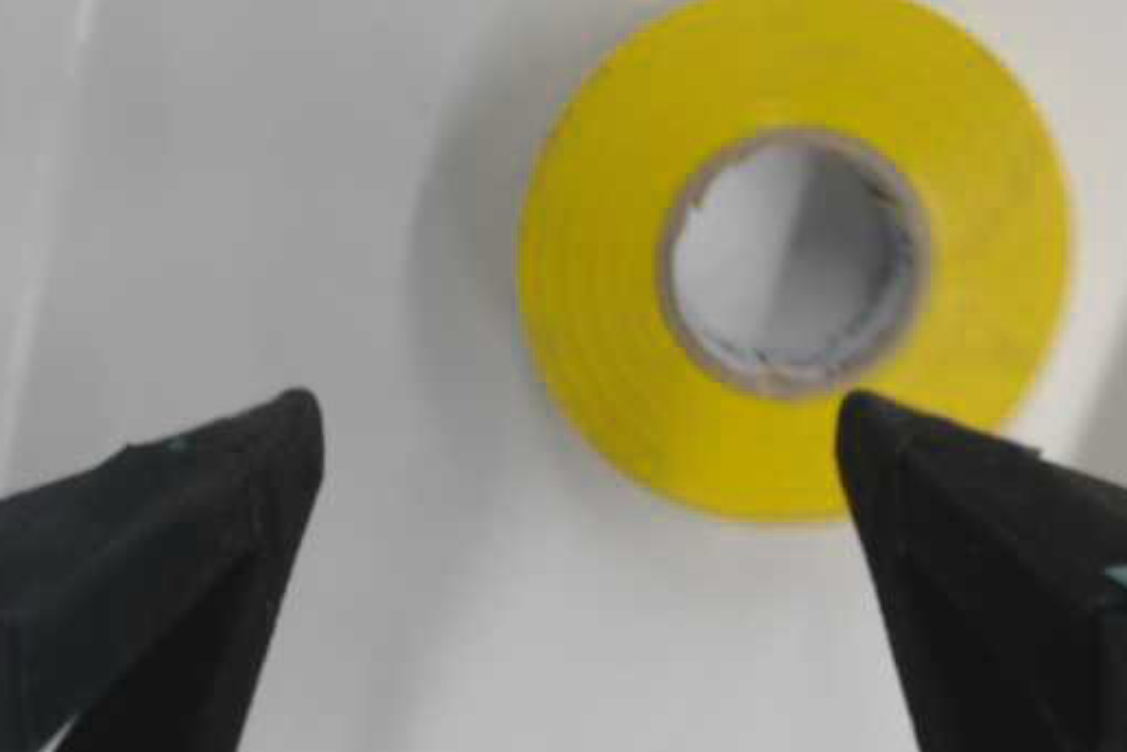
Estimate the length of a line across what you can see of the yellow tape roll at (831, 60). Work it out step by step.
Real size ~ 7.1 cm
Edges: (546, 380), (1032, 106)
Apparent size = sqrt((1032 - 546)**2 + (380 - 106)**2) = 558 px
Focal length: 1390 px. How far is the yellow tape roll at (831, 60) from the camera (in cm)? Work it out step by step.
Depth = focal length * real size / apparent size = 1390 * 7.1 / 558 = 17.7 cm
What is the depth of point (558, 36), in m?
0.20
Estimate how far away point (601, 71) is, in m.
0.18
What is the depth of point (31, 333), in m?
0.21
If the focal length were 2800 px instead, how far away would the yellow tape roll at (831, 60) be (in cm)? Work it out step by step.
Depth = focal length * real size / apparent size = 2800 * 7.1 / 558 = 35.6 cm
